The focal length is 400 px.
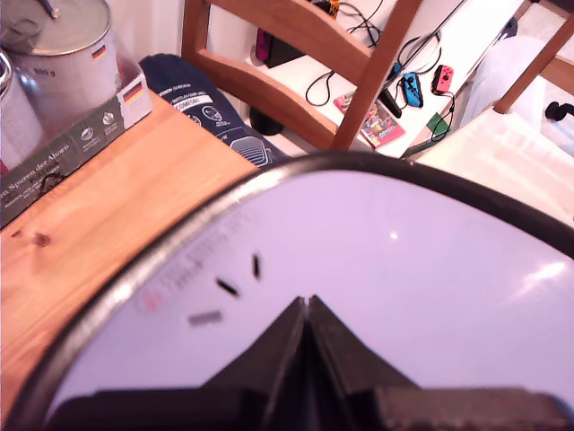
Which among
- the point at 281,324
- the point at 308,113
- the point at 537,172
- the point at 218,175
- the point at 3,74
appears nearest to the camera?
the point at 281,324

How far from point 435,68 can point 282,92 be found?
714mm

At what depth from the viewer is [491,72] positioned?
143.1 cm

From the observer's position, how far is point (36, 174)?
1.245 feet

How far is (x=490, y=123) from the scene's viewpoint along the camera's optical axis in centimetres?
97.7

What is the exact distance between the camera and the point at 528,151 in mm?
948

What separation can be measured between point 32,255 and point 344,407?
38.0 centimetres

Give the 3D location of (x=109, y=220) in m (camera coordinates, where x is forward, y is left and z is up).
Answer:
(0.398, 0.176, -0.006)

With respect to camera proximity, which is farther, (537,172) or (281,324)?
(537,172)

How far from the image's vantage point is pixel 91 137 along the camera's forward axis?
1.355ft

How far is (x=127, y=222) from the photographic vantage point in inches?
15.78

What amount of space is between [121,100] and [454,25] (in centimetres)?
124.8

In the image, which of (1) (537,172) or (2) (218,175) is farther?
(1) (537,172)

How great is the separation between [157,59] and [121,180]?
11.62 inches

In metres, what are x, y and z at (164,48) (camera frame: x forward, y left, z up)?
(0.779, 0.240, 0.315)

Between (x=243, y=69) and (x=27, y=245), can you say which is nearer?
(x=27, y=245)

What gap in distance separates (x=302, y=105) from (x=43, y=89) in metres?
0.375

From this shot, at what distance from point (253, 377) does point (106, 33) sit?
384 millimetres

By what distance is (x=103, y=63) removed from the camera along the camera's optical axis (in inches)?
14.95

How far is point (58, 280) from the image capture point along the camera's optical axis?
361mm

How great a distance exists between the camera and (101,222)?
396mm

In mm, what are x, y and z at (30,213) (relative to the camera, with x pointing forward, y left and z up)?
(388, 248, 1)

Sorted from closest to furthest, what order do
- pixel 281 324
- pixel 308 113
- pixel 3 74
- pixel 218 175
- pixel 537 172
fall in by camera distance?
pixel 281 324
pixel 3 74
pixel 218 175
pixel 308 113
pixel 537 172
